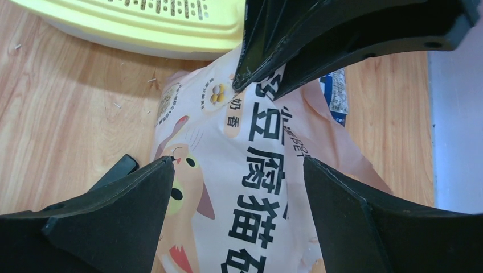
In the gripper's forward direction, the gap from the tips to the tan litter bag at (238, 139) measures 18 millimeters.
